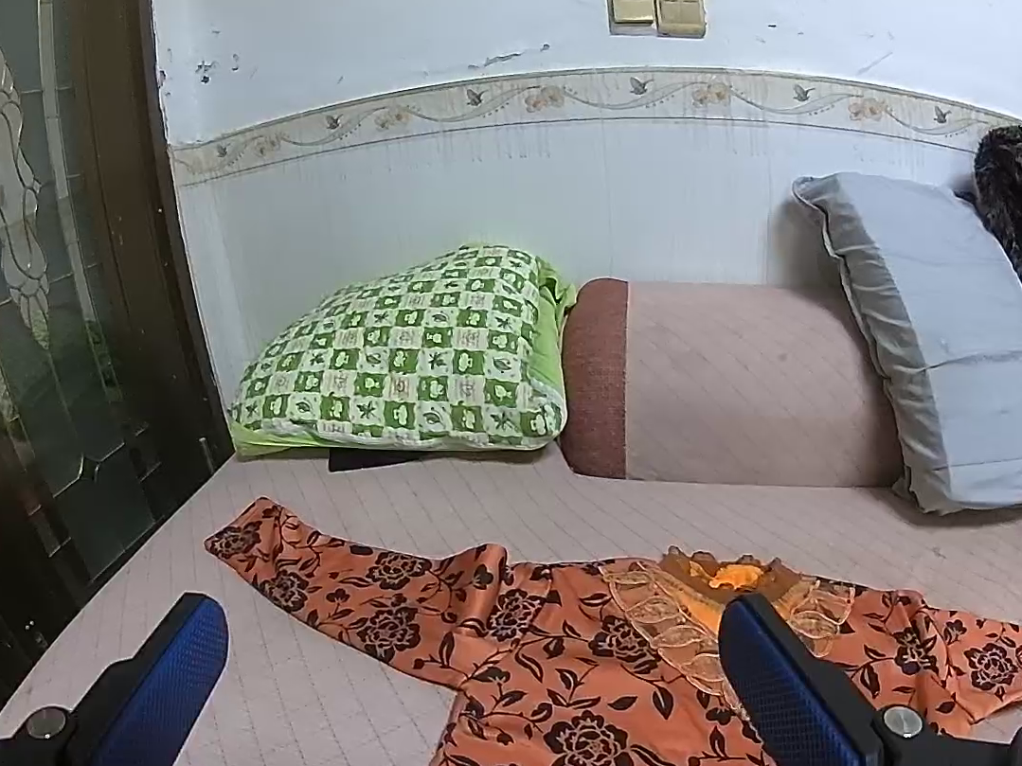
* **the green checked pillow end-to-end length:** 47.9 cm
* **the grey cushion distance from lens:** 62.3 cm
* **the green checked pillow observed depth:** 80.8 cm
